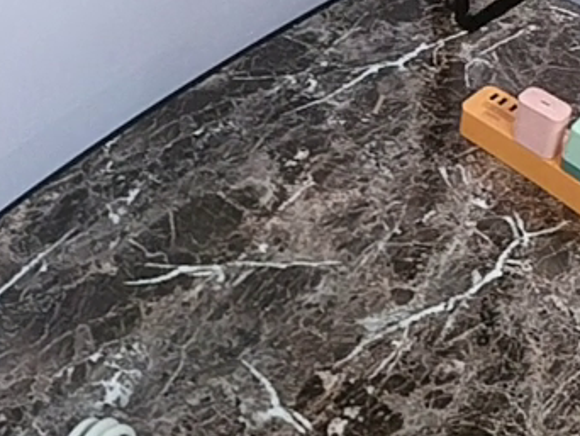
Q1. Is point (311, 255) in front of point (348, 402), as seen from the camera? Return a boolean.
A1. false

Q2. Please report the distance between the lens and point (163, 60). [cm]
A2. 61.3 centimetres.

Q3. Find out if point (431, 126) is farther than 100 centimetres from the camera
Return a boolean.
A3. false

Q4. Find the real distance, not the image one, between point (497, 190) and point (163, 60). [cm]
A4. The distance is about 37.2 centimetres.

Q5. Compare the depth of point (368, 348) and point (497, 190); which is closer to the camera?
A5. That's point (368, 348).

